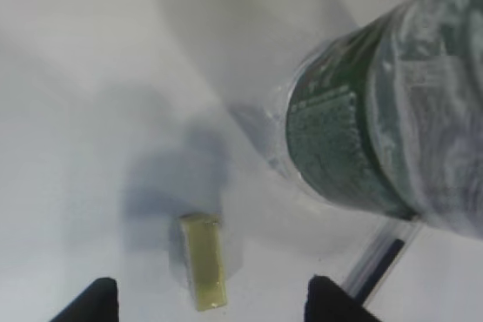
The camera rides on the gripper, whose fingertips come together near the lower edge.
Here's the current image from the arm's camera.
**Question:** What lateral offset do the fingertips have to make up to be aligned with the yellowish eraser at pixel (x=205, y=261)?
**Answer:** Left by 0.2 cm.

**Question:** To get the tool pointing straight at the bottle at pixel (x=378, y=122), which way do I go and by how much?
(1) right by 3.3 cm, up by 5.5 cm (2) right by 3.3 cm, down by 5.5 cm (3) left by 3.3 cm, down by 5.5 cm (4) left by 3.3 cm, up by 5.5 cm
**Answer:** 1

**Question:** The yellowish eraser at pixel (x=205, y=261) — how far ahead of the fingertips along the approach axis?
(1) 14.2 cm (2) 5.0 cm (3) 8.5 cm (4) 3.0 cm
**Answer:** 4

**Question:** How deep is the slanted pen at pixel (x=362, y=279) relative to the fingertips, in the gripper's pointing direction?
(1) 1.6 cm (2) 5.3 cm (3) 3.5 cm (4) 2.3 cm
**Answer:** 2

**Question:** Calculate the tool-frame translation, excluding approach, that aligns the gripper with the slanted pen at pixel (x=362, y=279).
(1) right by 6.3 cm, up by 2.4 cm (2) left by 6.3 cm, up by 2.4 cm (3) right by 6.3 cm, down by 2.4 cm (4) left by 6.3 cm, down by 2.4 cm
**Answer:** 3

